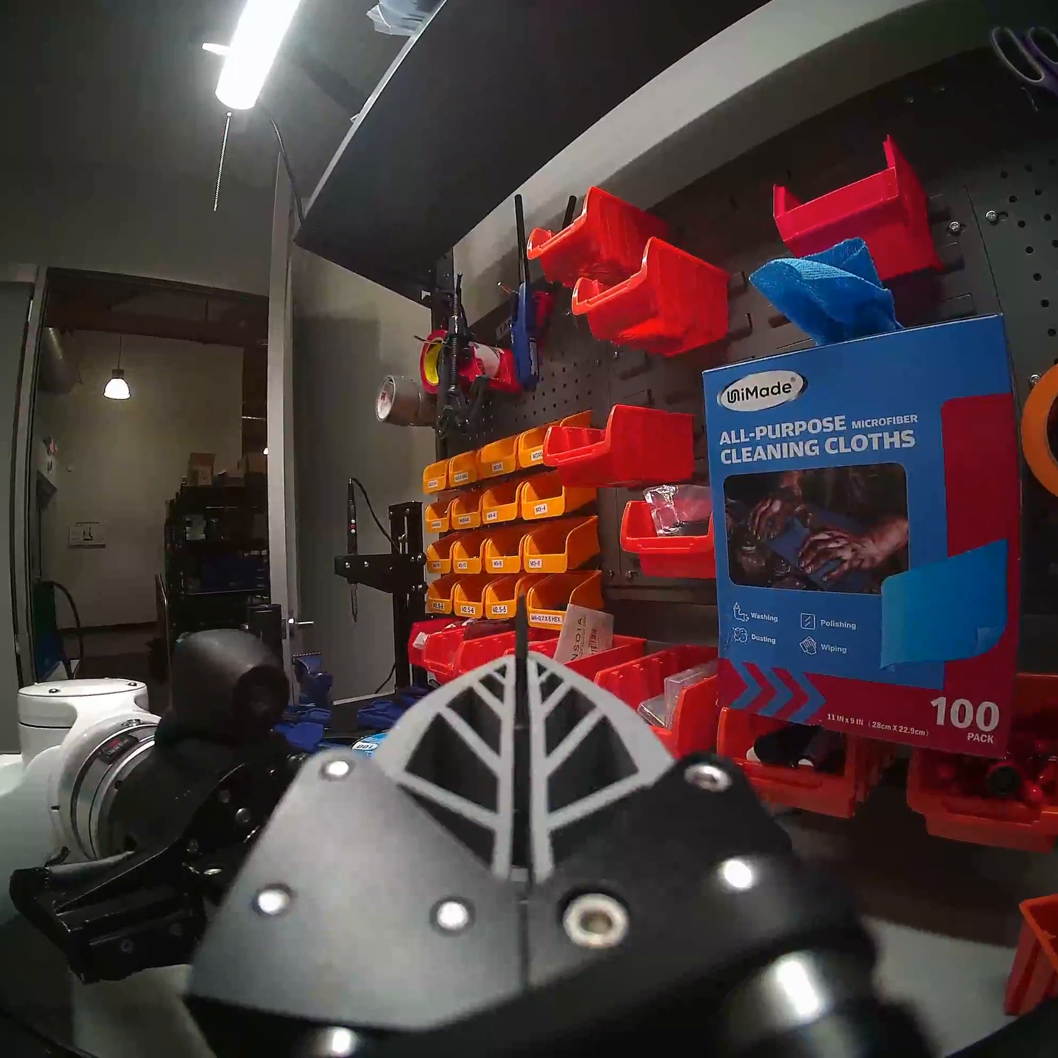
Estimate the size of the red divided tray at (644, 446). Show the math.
Actual span ≈ 17.4 cm
Edges: (543, 446), (693, 444)
Span in the image = √((693 - 543)² + (446 - 444)²) = 150 px
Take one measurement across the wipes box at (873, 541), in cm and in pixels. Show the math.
Actual span ≈ 17.4 cm
Edges: (716, 550), (1019, 534)
Span in the image = √((1019 - 716)² + (550 - 534)²) = 303 px
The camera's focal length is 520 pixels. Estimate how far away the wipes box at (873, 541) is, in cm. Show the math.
Distance from the camera = focal length × actual span / span in the image = 520 × 17.4 / 303 = 29.9 cm
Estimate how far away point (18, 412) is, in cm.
177.7
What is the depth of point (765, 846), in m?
0.06
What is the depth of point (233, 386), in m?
4.63
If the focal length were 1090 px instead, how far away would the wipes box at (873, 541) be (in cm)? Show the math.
Distance from the camera = focal length × actual span / span in the image = 1090 × 17.4 / 303 = 62.6 cm
